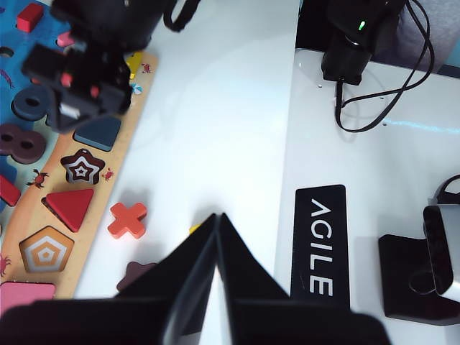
In the actual world, the white table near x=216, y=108 is how far from the black plate near x=320, y=240? Reply in plain English.
Answer: Best guess: 25.2 cm.
In the real world, how long is the black plate? Reply in plain English.
Answer: 17.2 cm, roughly.
Let's figure out how wide the black plate is. Reply in plain English.
Answer: Around 8.4 cm across.
